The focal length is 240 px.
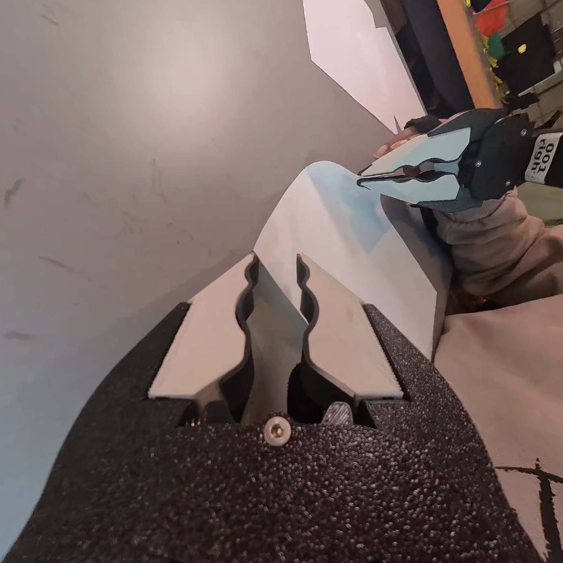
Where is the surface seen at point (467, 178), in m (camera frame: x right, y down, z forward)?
(0.187, -0.104, 0.238)

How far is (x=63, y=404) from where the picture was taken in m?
0.093

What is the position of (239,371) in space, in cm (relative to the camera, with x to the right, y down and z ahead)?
(-1.2, 2.6, 6.9)

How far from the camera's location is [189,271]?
135mm

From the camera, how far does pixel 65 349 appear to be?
9.7 cm

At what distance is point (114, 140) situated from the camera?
0.408 feet

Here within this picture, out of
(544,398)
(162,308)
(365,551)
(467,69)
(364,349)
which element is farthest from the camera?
(467,69)

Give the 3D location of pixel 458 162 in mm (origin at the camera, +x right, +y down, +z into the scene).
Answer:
(183, -123, 243)

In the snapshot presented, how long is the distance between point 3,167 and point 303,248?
170 mm

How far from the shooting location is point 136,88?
0.450 feet

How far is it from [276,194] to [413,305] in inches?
9.31

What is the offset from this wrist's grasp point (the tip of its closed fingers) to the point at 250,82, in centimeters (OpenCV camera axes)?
(-2.6, -15.4, 4.7)

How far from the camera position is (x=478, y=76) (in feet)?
1.633

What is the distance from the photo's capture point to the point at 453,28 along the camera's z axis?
478mm

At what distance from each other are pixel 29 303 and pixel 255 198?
0.137 metres

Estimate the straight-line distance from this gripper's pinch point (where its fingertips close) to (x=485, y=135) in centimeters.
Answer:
23.2

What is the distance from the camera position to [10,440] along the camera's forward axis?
83 millimetres

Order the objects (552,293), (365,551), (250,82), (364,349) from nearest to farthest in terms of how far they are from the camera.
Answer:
(365,551) < (364,349) < (250,82) < (552,293)

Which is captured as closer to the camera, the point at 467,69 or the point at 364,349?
the point at 364,349

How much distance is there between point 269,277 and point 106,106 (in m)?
0.131

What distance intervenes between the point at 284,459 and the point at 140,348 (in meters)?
0.056

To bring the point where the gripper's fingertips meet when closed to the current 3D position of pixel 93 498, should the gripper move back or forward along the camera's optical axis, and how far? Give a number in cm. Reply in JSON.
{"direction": "back", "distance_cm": 11.0}

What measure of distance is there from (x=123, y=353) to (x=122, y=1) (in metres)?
0.207

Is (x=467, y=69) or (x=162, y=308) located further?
(x=467, y=69)

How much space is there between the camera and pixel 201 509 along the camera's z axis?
0.041 metres

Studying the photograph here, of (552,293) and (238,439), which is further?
(552,293)

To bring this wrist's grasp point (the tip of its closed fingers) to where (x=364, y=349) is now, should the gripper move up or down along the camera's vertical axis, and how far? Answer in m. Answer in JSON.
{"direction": "down", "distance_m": 0.036}
